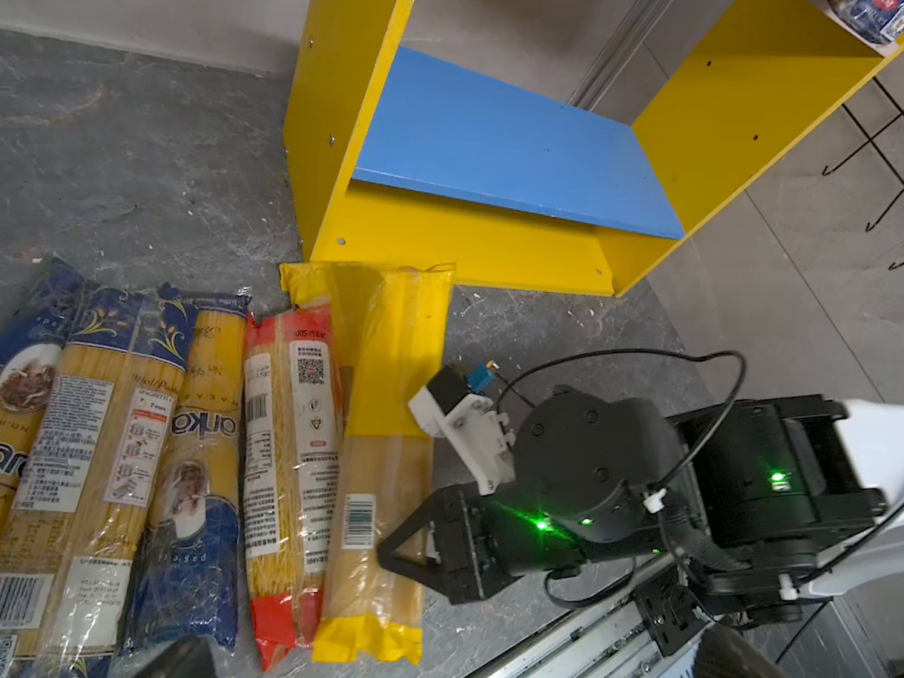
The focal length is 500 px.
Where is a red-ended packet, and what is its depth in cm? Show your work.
Location: (291, 381)
Opposite edges: (288, 648), (295, 310)
Size in the image = sqrt((295 - 288)^2 + (648 - 310)^2) = 338 px
True size ≈ 26.5 cm
Distance = focal length * true size / size in the image = 500 * 26.5 / 338 = 39.2 cm
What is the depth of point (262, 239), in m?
0.538
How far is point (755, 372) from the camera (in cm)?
81.6
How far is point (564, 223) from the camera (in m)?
0.803
